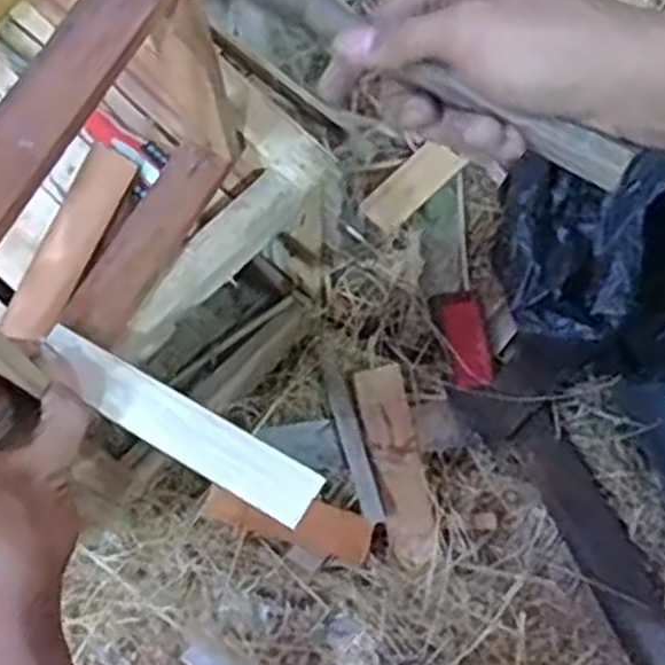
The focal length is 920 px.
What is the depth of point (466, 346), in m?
0.723
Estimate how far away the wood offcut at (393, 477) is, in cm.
69.8
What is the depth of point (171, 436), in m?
0.436
